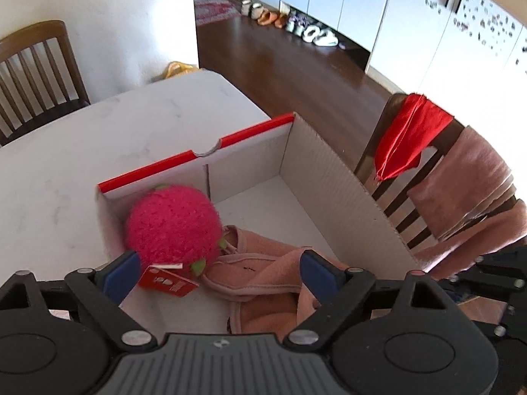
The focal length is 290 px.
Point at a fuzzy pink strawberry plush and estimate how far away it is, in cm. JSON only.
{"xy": [172, 224], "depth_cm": 22.9}
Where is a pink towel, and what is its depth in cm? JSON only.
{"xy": [466, 191], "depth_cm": 38.6}
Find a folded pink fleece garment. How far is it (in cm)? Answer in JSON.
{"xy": [261, 286], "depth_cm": 23.6}
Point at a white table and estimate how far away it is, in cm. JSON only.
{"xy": [15, 199], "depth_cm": 34.9}
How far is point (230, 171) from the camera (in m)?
0.303
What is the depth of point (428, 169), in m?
0.477
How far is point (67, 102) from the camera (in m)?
0.961
